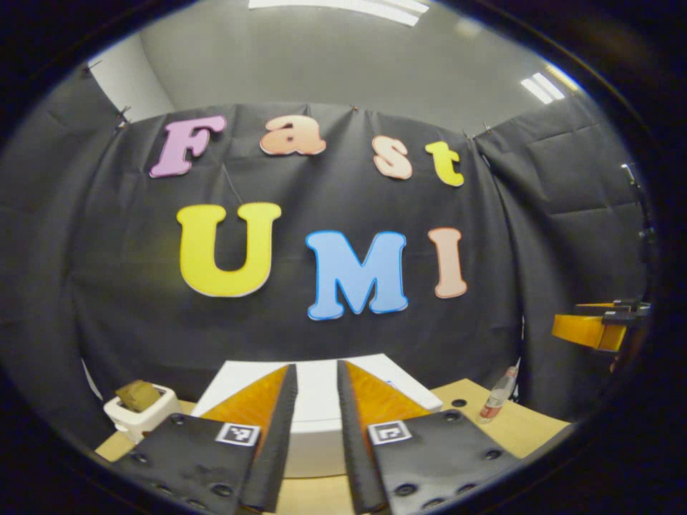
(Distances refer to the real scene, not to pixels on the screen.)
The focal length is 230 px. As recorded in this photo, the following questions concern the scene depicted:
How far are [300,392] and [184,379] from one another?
447 millimetres

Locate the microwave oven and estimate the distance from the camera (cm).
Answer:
(315, 400), 32.8 cm

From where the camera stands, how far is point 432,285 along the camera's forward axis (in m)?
0.797

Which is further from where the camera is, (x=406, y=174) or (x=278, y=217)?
(x=406, y=174)

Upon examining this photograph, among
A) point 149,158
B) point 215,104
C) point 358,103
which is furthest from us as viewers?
point 358,103

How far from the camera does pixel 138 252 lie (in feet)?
1.640

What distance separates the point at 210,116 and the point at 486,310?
59.07 inches

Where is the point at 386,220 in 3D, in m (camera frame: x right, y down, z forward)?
(0.150, -0.144, 0.776)

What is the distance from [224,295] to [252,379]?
0.297 metres

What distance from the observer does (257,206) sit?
0.653 m

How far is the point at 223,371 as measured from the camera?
1.364 feet

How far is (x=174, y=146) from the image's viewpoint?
593 mm

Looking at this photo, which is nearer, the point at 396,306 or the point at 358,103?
the point at 396,306

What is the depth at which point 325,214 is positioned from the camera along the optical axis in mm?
714

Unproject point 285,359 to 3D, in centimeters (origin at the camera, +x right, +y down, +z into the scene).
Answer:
(-16.7, 34.9, 60.7)

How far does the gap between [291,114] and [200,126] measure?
380mm

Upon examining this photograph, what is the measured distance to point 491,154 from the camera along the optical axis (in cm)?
94.4

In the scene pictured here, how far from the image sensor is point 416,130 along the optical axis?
91.7cm
